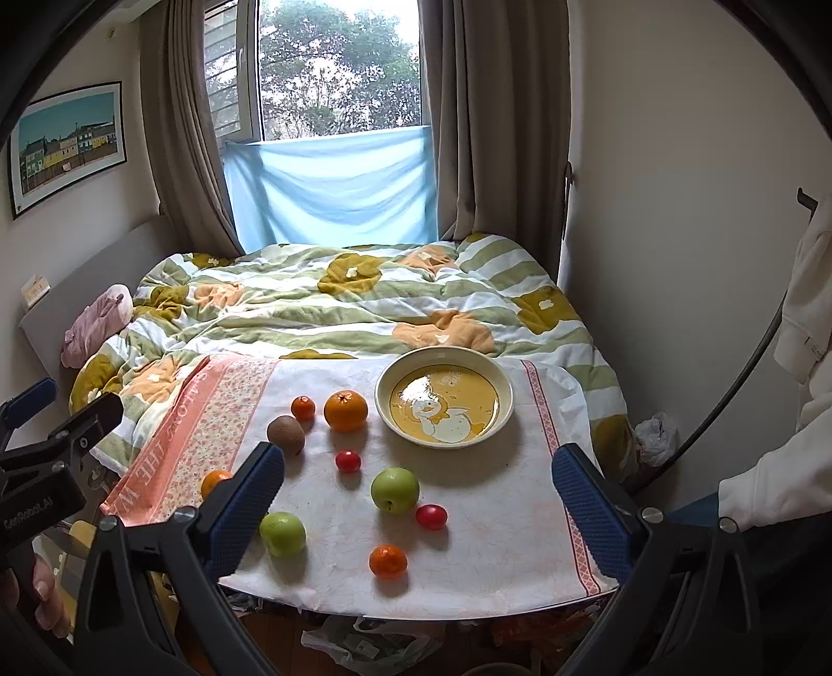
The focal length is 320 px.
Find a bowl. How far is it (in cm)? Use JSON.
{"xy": [437, 355], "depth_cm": 52.4}
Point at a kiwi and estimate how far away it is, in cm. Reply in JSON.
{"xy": [284, 430], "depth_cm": 39.0}
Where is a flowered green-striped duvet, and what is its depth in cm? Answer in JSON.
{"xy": [290, 301], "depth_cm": 105.0}
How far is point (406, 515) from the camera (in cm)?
33.9
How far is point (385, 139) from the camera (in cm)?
129.8
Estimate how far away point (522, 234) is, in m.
1.387
